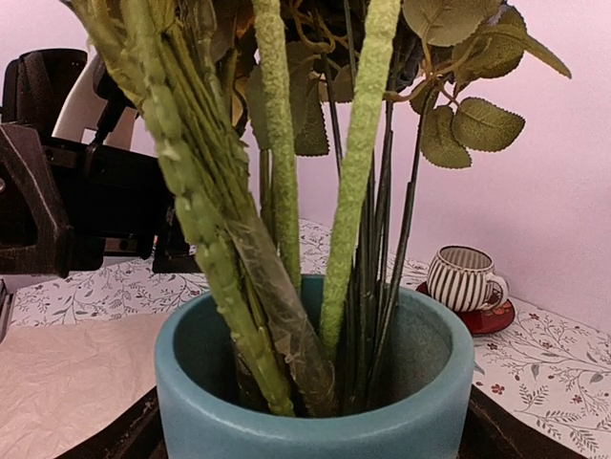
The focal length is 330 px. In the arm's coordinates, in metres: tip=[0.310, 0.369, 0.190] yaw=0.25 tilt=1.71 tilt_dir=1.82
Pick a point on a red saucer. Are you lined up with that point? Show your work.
Red saucer: pixel (489, 317)
Spot straight below the gripper: (311, 394)
Error right in the image ≈ 0.254 m
Error up in the image ≈ 0.267 m
Image right, in the arm's axes = (cos(yaw), sin(yaw)) = (cos(0.25), sin(0.25)) = (0.969, 0.247)
Image up, in the arm's axes = (-sin(yaw), cos(yaw)) = (-0.247, 0.969)
Move = error right · image right + error up · image up = 0.254 · (0.969, 0.247) + 0.267 · (-0.247, 0.969) = (0.180, 0.321) m
Goal = tip + move = (0.310, 0.369) + (0.180, 0.321) = (0.490, 0.690) m
Length of the move = √(0.180² + 0.321²) = 0.368 m
Lined up (within 0.02 m)? 0.368 ≥ 0.02, so no
